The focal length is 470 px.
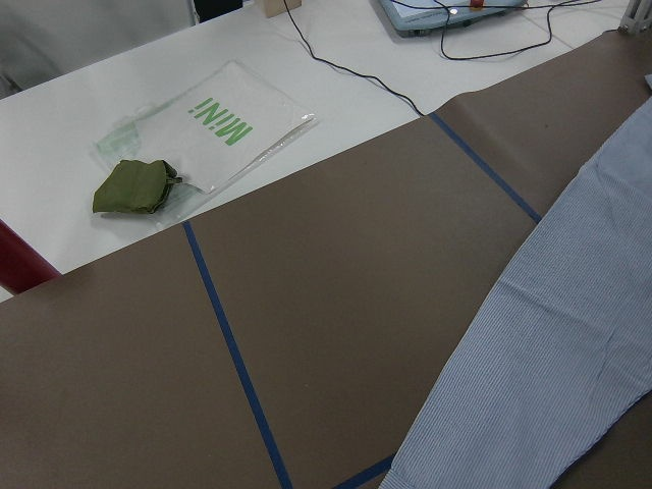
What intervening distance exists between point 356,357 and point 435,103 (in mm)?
568

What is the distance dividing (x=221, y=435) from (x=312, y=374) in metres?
0.111

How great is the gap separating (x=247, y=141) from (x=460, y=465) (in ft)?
2.169

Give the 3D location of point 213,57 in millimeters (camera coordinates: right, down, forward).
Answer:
(-254, -426, 1063)

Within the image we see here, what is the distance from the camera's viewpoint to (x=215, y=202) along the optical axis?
814 millimetres

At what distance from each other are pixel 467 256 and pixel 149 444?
412 mm

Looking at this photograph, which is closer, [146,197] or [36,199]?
[146,197]

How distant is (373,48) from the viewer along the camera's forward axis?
3.324 feet

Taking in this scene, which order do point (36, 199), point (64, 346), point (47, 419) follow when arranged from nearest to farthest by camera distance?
point (47, 419) < point (64, 346) < point (36, 199)

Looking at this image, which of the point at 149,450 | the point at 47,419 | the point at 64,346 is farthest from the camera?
the point at 64,346

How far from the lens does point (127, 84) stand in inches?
41.14

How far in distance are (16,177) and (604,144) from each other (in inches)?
39.88

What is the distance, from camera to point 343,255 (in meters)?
0.597

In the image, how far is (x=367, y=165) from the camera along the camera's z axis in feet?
2.226

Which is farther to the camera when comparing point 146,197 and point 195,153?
point 195,153

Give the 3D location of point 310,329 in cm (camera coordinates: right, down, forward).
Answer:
(-1.9, 9.4, 54.4)

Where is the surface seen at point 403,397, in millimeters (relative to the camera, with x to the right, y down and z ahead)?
(80, 155, 488)

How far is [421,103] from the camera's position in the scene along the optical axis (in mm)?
898

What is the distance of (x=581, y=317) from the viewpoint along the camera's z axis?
51.1 centimetres

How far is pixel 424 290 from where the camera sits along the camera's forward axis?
21.80 inches

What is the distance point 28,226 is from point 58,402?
0.432 metres

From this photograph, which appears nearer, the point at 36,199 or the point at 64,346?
the point at 64,346

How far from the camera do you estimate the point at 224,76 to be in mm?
1012
